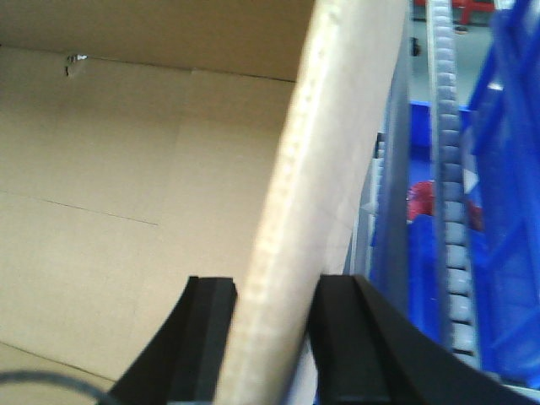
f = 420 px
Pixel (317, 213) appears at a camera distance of eight centimetres.
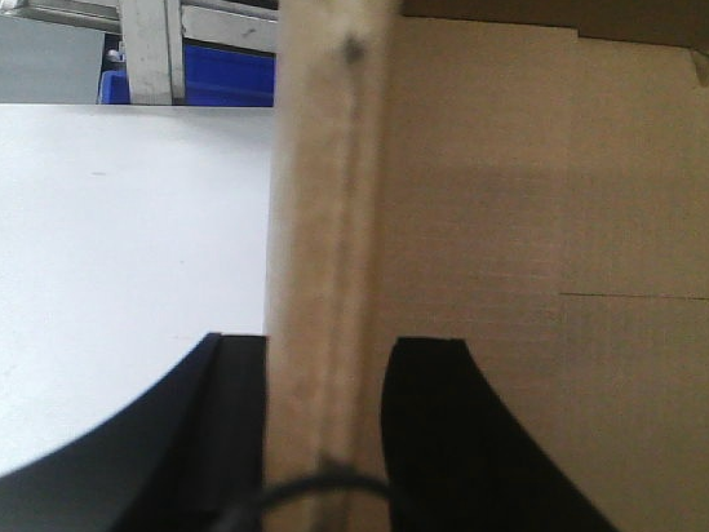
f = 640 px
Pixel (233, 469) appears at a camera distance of eight centimetres.
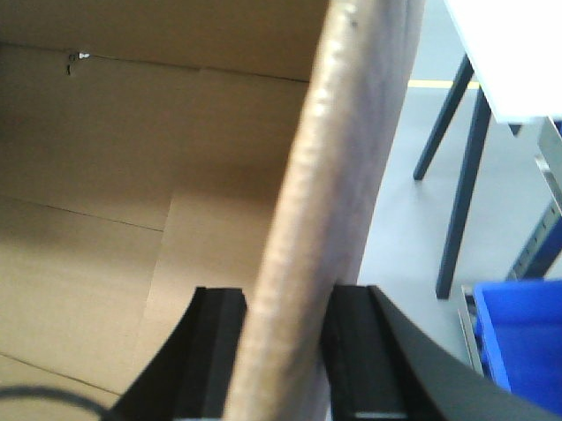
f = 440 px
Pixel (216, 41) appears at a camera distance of twenty-eight centimetres.
